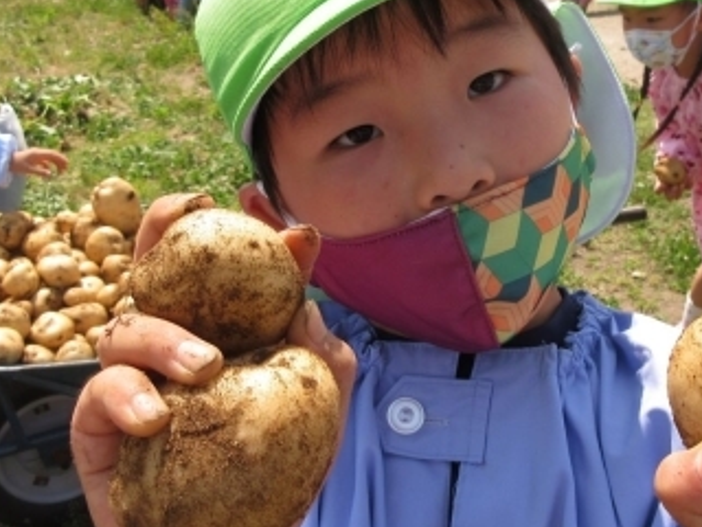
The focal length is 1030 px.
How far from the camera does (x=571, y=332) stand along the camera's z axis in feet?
5.17

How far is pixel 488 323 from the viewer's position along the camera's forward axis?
148cm

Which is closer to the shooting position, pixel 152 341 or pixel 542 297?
pixel 152 341

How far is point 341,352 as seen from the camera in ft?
4.17

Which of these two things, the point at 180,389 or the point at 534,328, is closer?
the point at 180,389

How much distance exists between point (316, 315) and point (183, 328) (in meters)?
0.19

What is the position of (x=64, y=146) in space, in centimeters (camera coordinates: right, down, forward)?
(-179, -74, 683)

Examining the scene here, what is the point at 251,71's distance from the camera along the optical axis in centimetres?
139

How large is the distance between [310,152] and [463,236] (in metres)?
0.23

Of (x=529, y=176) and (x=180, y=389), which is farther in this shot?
(x=529, y=176)

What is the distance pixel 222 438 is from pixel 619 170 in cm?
101

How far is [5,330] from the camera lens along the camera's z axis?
3.13 meters

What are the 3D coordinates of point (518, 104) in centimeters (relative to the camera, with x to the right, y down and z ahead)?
(23, -22, 140)

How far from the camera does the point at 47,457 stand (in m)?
3.58

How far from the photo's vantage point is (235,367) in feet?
3.71

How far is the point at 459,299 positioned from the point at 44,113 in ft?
20.3

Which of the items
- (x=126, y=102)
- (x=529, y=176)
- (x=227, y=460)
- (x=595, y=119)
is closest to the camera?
(x=227, y=460)

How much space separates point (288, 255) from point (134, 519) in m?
0.34

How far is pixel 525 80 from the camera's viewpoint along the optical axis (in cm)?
141

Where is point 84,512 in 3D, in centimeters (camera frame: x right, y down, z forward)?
(-89, 85, 364)

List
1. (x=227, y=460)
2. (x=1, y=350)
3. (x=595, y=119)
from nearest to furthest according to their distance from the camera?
(x=227, y=460), (x=595, y=119), (x=1, y=350)

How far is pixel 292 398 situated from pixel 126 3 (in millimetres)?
9423

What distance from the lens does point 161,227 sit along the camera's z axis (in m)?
1.37
